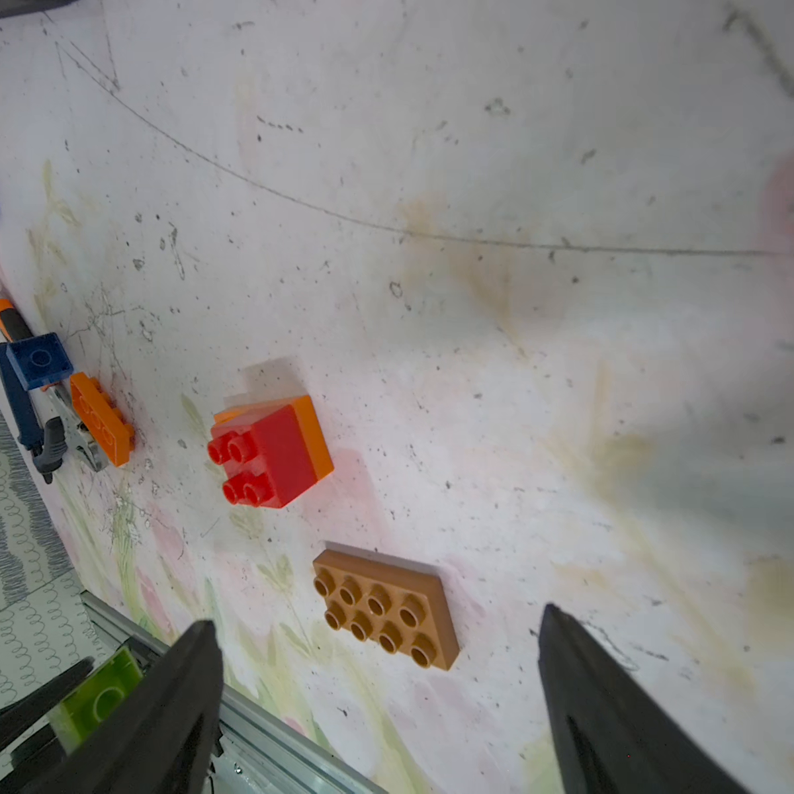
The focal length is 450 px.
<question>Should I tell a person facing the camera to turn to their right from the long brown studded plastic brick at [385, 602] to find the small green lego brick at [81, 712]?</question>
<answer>Yes.</answer>
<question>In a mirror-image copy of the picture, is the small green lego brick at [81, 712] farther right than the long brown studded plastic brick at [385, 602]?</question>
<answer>Yes.</answer>
